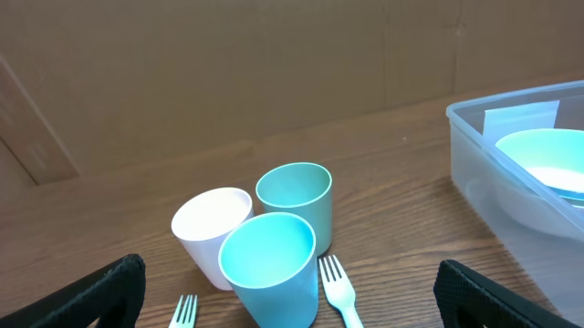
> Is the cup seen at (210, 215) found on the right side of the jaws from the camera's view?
No.
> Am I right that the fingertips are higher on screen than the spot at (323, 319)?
Yes.
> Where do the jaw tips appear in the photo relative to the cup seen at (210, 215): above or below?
Below.
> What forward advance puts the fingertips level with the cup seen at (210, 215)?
Approx. 7.0 in.
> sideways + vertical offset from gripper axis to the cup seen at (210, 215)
Left by 3.3 in and down by 4.2 in.
